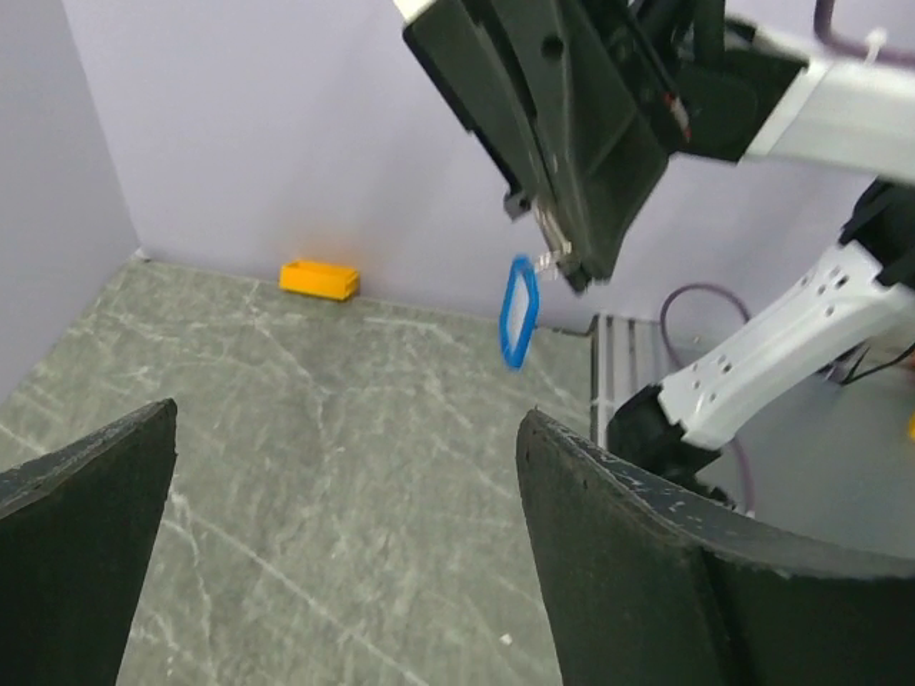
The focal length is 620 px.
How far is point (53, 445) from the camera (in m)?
0.715
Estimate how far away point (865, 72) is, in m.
0.315
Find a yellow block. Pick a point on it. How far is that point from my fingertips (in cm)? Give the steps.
Where the fingertips would meet: at (344, 419), depth ≈ 14.9 cm
Yellow block: at (319, 279), depth ≈ 88.1 cm
Ahead = object depth - fingertip depth = 88.1 - 14.9 = 73.2 cm
Right of the fingertips ≈ -6.6 cm
Down from the fingertips ≈ -11.3 cm
Distance = √(ahead² + right² + down²) = √(73.2² + (-6.6)² + (-11.3)²) = 74.4 cm
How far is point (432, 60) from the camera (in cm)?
23.4
